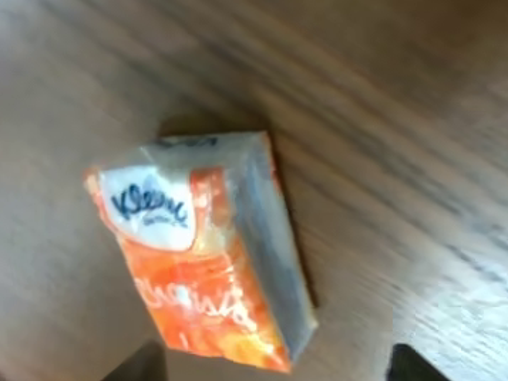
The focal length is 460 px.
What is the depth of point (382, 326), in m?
0.159
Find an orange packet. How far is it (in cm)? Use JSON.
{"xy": [188, 201], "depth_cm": 11.2}
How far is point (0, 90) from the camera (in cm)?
17.3
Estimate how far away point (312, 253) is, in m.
0.154
